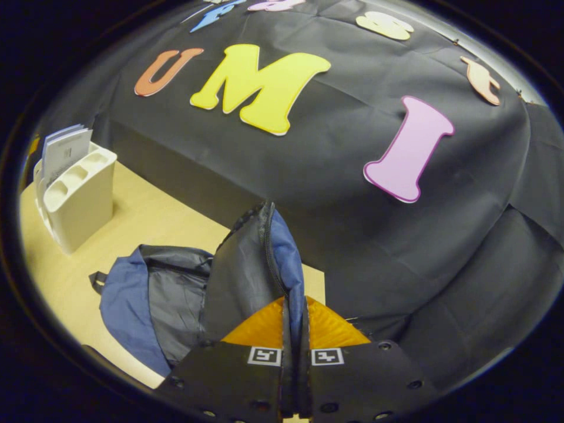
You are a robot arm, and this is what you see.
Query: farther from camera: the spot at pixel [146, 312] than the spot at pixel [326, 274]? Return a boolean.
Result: False
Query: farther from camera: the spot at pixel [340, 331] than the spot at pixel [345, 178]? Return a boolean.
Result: False
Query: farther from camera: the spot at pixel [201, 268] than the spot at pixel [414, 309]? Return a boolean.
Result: False
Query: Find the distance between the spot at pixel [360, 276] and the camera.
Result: 0.560 meters
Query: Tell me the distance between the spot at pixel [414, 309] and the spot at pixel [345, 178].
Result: 0.614 meters
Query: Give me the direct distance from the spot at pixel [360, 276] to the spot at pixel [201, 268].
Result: 0.480 meters
